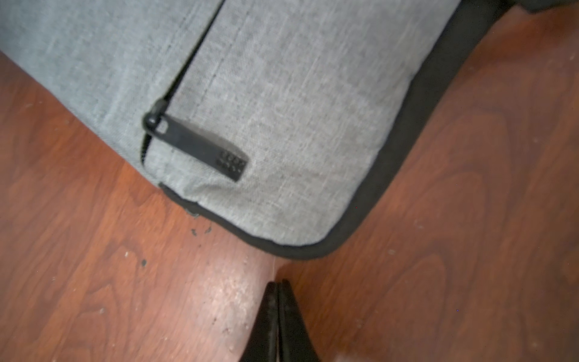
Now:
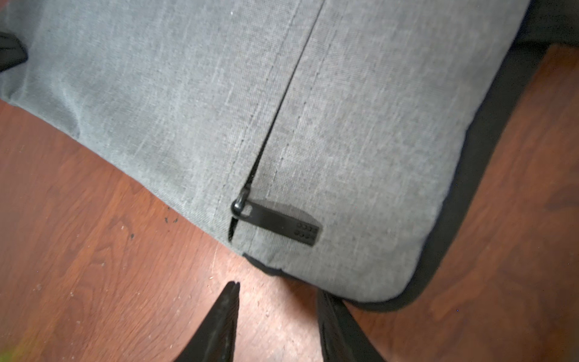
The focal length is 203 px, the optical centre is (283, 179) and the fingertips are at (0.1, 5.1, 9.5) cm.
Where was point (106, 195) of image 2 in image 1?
[94, 214]
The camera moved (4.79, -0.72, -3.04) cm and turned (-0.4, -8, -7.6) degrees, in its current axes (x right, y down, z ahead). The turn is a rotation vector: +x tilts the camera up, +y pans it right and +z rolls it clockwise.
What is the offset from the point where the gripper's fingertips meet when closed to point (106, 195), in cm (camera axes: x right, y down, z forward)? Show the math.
Same point in image 1: (94, 214)
Lens distortion: small
Corrected for the turn = (94, 214) rotated by (0.4, 8, 7.6) degrees = (139, 188)
Shift in x = 139 - 106 = 33 px
Pixels from centre = 139 - 283 = -144 px
Depth = (focal length * move right - pixels from centre * move ahead) / shift = (203 * 4.79 - (-144) * (-3.04)) / 33 = (972.37 - 437.76) / 33 = 534.61 / 33 = 16.2 cm
Right of the camera = (x - centre x) * depth / focal length = (106 - 283) * 16.2 / 203 = -14.1 cm
Down from the camera = (y - centre y) * depth / focal length = (195 - 179) * 16.2 / 203 = 1.3 cm
Offset = (right, down, depth) - fingertips = (-14.1, 1.3, 16.2) - (0.1, 5.1, 9.5) = (-14.2, -3.8, 6.7) cm
Is that point where the fingertips would close? no
